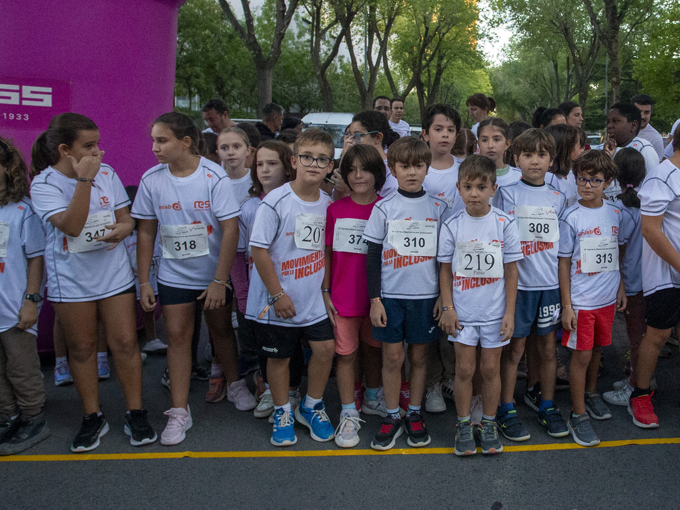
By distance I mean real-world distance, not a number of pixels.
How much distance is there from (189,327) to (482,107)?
182 inches

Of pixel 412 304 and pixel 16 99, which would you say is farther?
pixel 16 99

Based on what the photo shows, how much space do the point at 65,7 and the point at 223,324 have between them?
2.51 m

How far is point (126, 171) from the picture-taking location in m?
4.76

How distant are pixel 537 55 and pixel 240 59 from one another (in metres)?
28.0

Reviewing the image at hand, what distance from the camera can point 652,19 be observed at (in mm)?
28772

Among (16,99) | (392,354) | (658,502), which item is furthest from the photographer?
(16,99)

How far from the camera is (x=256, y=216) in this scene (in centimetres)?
339

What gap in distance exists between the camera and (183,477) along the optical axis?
10.4ft

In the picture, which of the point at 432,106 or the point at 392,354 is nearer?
the point at 392,354

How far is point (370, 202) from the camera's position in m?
3.63

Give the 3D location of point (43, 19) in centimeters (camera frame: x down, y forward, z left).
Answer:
(-164, 416, 207)

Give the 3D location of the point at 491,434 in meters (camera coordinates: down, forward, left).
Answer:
(1.02, 3.46, -0.86)

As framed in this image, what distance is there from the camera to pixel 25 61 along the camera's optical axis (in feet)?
13.6

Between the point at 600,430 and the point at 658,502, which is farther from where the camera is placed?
the point at 600,430

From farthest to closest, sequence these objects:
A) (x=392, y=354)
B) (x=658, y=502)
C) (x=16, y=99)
(x=16, y=99) > (x=392, y=354) > (x=658, y=502)

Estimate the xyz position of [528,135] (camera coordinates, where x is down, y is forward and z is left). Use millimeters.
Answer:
(-701, 3568, -1103)

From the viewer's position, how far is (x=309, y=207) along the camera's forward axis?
11.4ft

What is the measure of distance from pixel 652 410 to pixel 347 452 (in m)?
1.93

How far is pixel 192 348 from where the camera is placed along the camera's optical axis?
14.7ft

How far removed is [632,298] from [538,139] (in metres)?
1.49

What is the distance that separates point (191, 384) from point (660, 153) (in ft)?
15.5

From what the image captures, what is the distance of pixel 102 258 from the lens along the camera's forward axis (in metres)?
3.46
